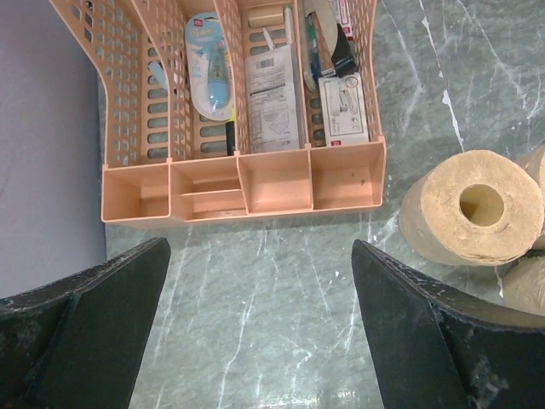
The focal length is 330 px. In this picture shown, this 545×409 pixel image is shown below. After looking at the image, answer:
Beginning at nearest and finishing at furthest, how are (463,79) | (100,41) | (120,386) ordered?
(120,386) → (100,41) → (463,79)

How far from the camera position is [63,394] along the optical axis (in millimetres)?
78

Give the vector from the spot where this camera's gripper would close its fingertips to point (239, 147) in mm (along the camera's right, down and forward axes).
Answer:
(-39, -88, 244)

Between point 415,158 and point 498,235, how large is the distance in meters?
0.16

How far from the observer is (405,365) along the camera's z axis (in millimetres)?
87

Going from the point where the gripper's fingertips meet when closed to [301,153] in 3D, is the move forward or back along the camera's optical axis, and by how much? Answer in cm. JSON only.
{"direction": "forward", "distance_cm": 22.6}

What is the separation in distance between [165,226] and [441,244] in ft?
1.09

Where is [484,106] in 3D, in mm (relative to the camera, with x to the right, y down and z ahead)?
(286, -135, 443)

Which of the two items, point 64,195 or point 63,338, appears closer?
point 63,338

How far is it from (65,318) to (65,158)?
44.0cm

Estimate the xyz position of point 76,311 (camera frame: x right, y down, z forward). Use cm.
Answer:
(-4.8, 2.6, 8.1)

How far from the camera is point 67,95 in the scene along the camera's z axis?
1.528ft

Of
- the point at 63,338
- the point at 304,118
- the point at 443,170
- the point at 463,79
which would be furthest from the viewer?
the point at 463,79

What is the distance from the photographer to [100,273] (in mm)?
98

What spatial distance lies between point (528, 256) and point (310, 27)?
1.308 ft

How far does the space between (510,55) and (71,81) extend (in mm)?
617

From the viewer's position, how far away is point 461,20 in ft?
1.53

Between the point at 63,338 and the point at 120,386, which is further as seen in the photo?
the point at 120,386

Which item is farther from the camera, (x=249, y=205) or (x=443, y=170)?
(x=249, y=205)

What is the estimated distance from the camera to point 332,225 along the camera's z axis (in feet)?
1.44

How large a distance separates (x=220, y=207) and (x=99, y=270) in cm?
34.8

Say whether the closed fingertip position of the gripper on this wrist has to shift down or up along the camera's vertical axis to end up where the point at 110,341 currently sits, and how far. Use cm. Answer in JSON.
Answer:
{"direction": "down", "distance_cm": 2.1}

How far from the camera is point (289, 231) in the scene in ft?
1.46

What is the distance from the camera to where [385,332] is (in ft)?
0.34

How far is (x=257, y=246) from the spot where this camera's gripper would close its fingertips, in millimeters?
298

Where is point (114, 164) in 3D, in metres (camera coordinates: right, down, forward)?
(-0.195, -0.052, 0.413)

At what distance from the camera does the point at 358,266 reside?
0.14 m
